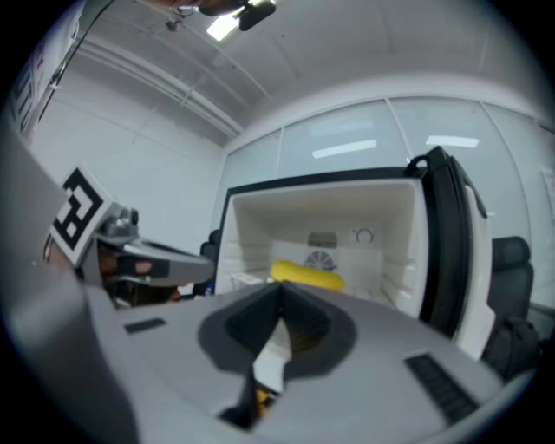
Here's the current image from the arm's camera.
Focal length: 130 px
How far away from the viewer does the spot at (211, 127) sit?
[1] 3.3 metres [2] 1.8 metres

2

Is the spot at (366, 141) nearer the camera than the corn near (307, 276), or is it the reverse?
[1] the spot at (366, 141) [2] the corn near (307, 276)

2

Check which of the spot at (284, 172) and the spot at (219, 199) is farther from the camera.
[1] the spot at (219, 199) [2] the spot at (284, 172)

1

